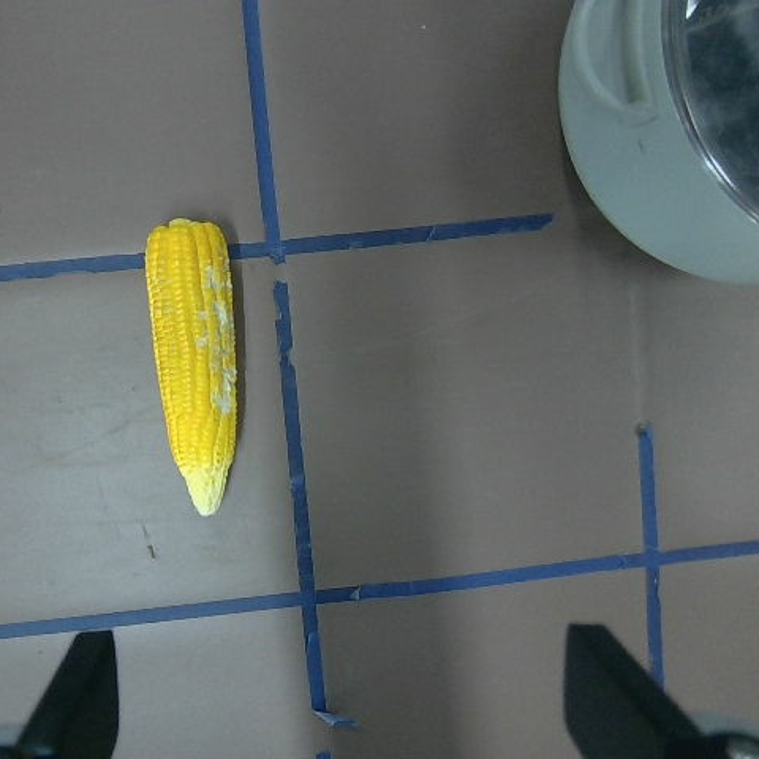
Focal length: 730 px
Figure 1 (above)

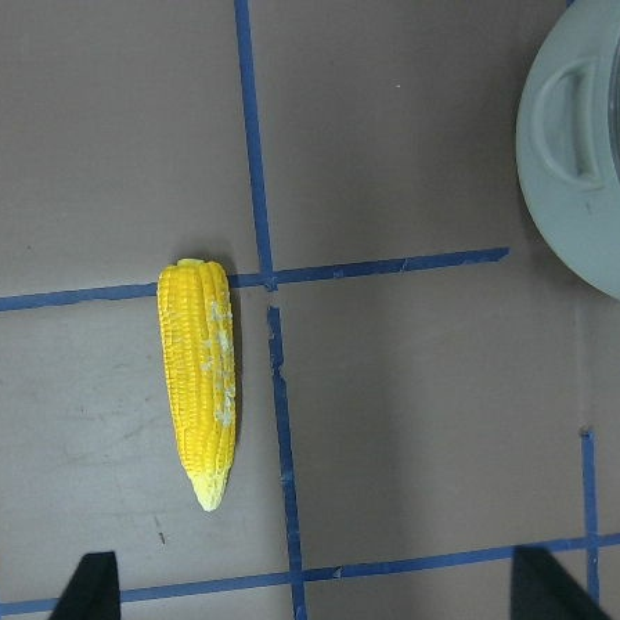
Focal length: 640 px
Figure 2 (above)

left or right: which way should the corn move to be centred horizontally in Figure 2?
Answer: right
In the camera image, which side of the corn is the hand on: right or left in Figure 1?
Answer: right
